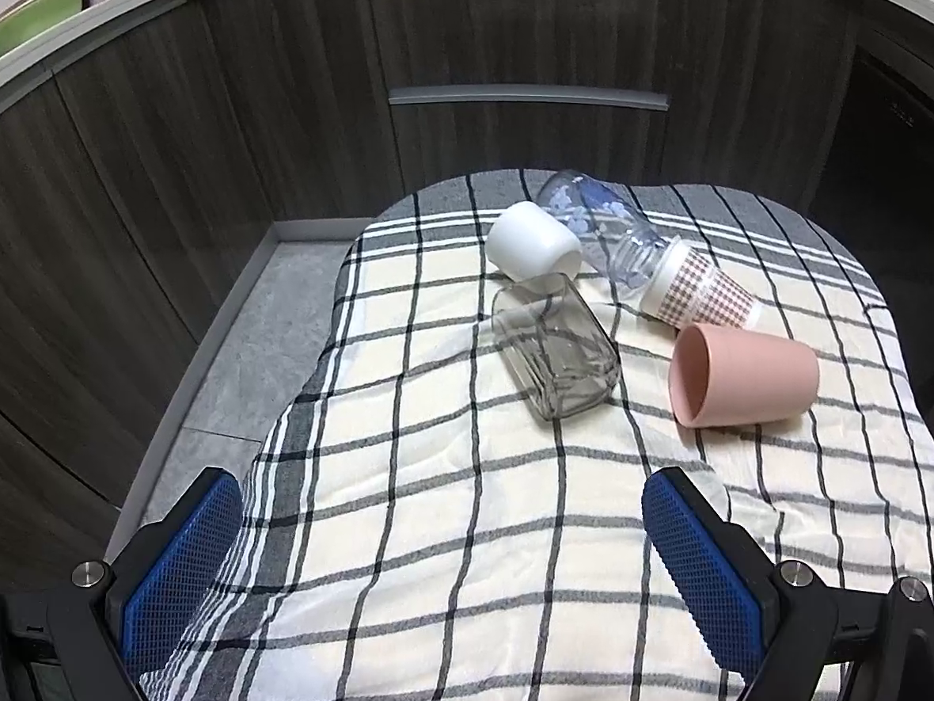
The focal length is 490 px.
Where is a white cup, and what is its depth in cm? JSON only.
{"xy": [528, 244], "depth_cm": 39.3}
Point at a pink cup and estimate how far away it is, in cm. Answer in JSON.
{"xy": [726, 376], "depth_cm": 27.6}
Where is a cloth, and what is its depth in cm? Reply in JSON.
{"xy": [440, 615], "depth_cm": 25.7}
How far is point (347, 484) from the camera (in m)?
0.324
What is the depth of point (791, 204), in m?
0.921
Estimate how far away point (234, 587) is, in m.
0.269
